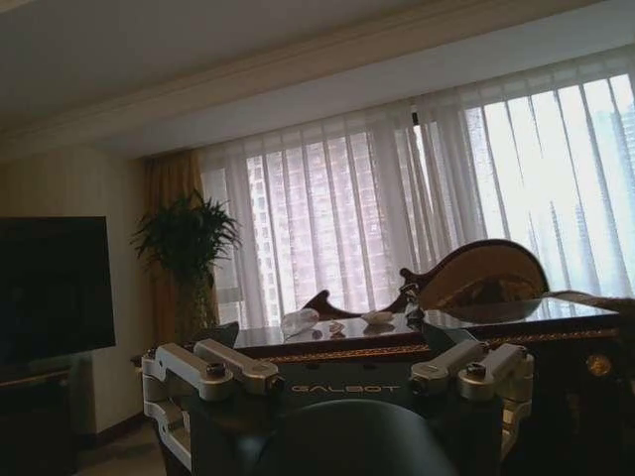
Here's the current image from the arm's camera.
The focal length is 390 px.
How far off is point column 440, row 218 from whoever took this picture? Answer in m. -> 3.010 metres
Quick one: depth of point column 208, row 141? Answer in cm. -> 327.4 centimetres
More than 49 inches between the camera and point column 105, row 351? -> yes
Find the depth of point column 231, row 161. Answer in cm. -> 351.5 centimetres
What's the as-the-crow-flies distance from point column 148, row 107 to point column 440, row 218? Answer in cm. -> 229.4 centimetres
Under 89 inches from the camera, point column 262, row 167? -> no
